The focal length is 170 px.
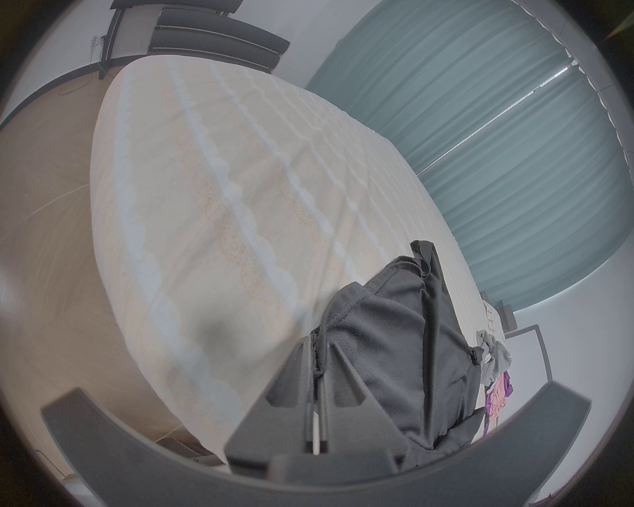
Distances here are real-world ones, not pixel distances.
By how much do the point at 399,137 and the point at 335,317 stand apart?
173.4 centimetres

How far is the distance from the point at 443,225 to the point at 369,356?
102.2 centimetres

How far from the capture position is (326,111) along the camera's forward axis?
0.405 meters

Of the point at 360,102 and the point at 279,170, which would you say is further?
the point at 360,102

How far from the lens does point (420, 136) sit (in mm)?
1144

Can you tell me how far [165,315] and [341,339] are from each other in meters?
0.120

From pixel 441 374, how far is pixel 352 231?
0.259 metres

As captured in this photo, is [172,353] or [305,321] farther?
[305,321]

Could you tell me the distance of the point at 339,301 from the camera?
0.137m

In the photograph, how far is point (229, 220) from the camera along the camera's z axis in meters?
0.116

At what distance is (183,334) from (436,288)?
0.313 metres

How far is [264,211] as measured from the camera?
0.138m

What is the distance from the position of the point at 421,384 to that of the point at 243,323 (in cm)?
22.1

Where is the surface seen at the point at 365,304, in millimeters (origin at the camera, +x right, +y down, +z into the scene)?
(46, 47, 151)

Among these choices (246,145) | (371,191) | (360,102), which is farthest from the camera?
(360,102)

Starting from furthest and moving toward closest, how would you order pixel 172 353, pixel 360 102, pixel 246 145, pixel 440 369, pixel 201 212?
pixel 360 102 > pixel 440 369 > pixel 246 145 > pixel 201 212 > pixel 172 353

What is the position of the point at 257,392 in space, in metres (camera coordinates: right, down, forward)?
(-0.036, 0.085, 0.082)

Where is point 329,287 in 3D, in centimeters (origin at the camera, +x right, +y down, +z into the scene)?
(1.1, 2.9, 14.7)

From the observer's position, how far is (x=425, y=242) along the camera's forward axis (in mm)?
305

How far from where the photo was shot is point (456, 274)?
0.533 m

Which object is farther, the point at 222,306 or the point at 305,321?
the point at 305,321

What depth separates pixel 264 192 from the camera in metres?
0.146

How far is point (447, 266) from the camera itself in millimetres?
467
